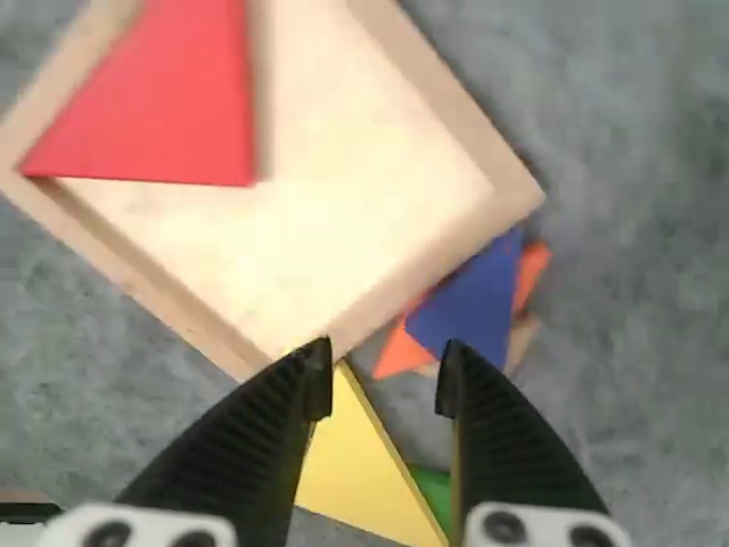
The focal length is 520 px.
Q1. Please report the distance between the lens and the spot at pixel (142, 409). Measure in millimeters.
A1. 206 mm

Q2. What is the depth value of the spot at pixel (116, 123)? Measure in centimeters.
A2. 15.3 cm

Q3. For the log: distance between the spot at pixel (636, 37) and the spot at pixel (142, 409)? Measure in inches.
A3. 8.5 in

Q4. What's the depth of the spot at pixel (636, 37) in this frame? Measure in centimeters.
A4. 15.4 cm

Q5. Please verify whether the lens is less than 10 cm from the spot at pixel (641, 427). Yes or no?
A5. No

